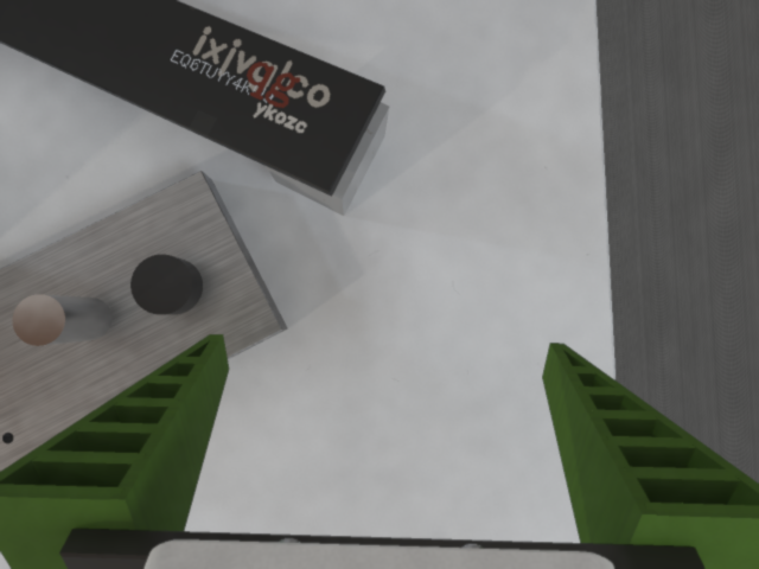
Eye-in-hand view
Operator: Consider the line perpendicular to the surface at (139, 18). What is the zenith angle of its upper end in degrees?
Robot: 11°
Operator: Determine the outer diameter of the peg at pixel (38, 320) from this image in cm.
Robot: 1.8 cm
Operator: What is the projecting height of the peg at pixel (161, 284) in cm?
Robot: 1.5 cm
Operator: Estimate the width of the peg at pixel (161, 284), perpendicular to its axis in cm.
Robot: 2.4 cm
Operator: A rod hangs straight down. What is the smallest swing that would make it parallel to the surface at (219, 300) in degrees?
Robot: 90°
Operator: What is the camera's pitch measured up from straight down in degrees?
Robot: 4°
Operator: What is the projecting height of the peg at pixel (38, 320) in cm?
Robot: 3.7 cm
